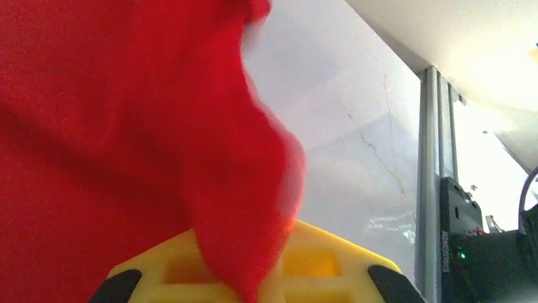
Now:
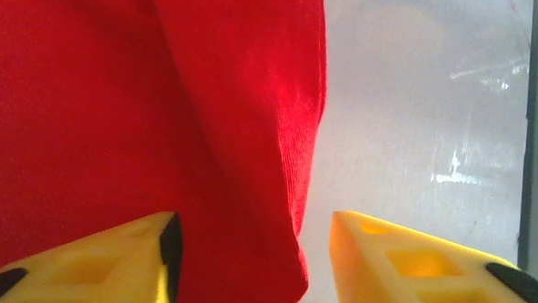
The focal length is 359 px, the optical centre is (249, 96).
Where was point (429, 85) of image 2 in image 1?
hidden
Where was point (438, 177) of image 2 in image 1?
out of view
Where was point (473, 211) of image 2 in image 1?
out of view
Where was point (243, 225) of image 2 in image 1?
out of view
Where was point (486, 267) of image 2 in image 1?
on the gripper
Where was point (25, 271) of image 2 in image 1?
on the gripper
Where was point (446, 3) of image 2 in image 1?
[357, 193]
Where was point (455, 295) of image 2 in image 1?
on the gripper
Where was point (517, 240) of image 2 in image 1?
out of view
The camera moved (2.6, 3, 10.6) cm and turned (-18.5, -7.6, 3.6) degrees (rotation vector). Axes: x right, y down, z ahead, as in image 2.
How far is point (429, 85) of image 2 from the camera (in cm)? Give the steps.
Same point in image 1: hidden, so can't triangulate
Depth ≈ 18.0 cm
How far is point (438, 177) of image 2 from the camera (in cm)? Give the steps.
Same point in image 1: out of view, so can't triangulate
Depth ≈ 16.8 cm
